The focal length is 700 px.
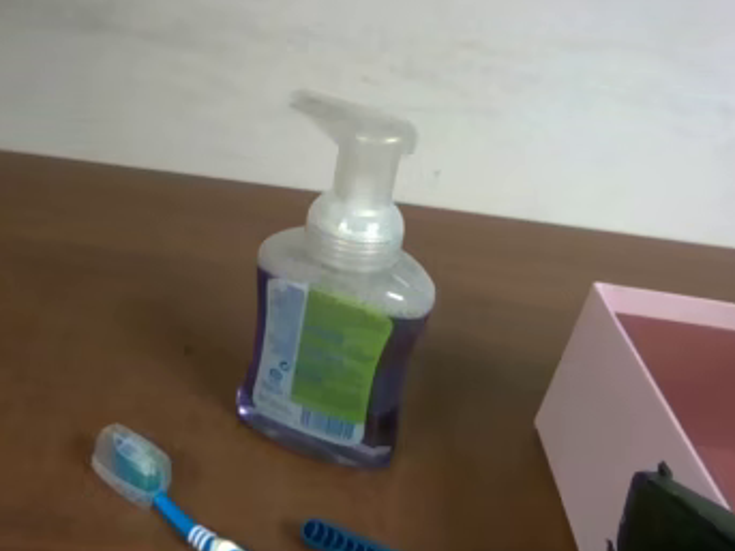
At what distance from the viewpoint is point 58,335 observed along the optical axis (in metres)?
0.38

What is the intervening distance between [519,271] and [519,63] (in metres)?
0.17

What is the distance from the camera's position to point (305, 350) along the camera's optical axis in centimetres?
31.1

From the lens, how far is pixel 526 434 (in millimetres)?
393

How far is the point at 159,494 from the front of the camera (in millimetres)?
293

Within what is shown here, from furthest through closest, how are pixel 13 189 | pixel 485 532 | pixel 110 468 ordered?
pixel 13 189
pixel 485 532
pixel 110 468

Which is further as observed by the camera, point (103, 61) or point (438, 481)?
point (103, 61)

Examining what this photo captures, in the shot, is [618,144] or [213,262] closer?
[213,262]

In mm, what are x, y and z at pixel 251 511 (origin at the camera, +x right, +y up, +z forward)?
(-52, -105, 306)

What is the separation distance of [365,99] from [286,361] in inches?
13.20

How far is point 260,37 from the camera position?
0.56 meters

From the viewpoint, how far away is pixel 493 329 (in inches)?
19.03

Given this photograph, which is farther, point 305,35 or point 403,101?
point 403,101

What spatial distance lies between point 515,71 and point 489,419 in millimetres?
320

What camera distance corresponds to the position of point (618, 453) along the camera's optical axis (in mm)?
306

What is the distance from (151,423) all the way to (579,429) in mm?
209

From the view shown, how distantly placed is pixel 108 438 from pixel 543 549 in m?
0.20

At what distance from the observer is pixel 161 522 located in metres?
0.29

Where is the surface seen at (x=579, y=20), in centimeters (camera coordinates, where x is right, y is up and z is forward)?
(16.8, 20.4, 57.4)

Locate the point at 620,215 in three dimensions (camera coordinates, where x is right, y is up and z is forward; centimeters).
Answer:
(23.1, 5.6, 67.0)

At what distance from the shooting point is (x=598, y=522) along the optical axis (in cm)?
31.2

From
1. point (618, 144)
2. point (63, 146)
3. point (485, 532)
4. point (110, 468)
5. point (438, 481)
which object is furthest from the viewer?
point (618, 144)

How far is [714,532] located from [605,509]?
0.25 meters
